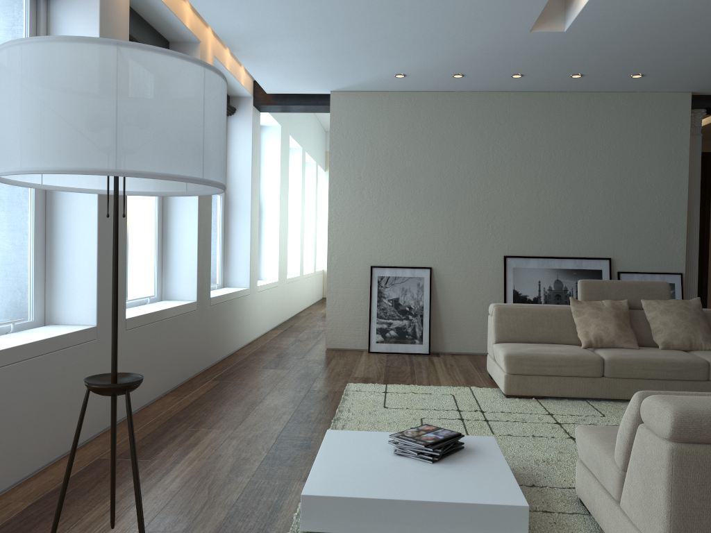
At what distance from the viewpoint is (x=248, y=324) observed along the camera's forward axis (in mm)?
7508

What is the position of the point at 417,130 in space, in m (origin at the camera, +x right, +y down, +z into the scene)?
(0.71, -1.56, 7.04)

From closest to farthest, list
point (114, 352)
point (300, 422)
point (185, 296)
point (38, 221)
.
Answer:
1. point (114, 352)
2. point (38, 221)
3. point (300, 422)
4. point (185, 296)

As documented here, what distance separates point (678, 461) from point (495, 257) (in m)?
5.20

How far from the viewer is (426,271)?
23.1ft

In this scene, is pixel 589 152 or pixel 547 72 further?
pixel 589 152

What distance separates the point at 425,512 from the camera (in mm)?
2431

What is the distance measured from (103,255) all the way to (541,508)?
9.32ft

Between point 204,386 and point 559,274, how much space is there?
4072 millimetres

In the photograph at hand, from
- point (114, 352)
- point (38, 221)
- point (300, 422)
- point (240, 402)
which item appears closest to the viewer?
point (114, 352)

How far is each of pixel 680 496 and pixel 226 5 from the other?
4.33 meters

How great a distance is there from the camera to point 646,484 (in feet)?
6.76

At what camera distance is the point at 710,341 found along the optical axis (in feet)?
16.8

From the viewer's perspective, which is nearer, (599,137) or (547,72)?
(547,72)

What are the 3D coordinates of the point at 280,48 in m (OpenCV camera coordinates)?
(-0.68, -2.00, 5.65)

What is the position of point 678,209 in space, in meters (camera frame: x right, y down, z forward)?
(3.60, -0.63, 6.86)

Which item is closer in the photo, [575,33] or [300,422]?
[300,422]

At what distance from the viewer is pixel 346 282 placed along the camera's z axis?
7.14m

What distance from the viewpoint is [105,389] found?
1.93 meters

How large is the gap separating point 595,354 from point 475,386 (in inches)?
39.5

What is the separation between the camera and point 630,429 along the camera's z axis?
2216 mm

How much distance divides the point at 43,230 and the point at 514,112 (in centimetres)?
513

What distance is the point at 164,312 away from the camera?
4.80 m
